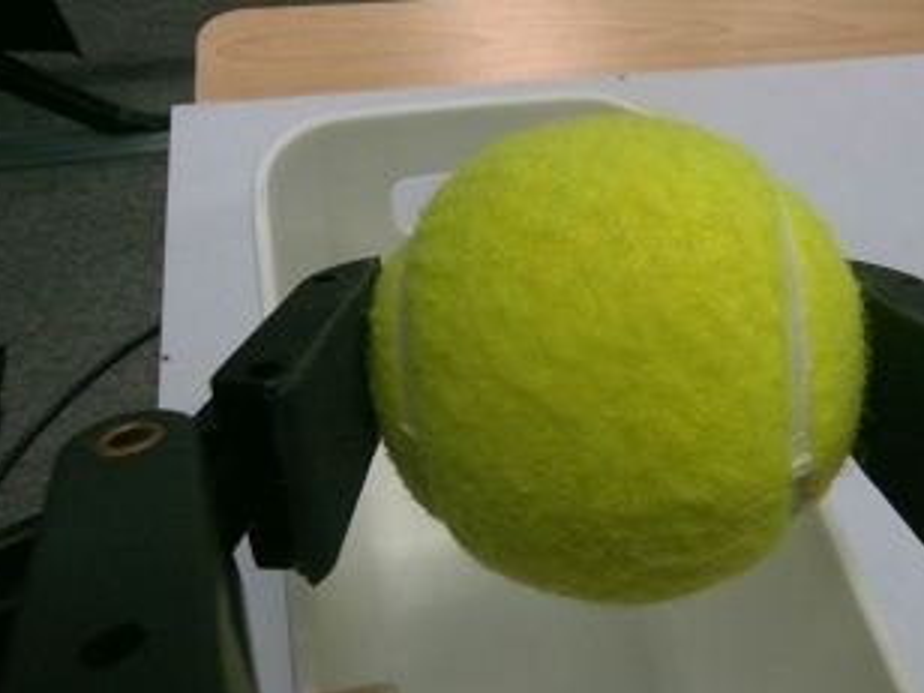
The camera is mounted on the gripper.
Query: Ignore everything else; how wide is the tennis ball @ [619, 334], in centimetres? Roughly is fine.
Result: 5 cm
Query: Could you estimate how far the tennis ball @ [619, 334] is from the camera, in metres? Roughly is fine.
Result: 0.06 m
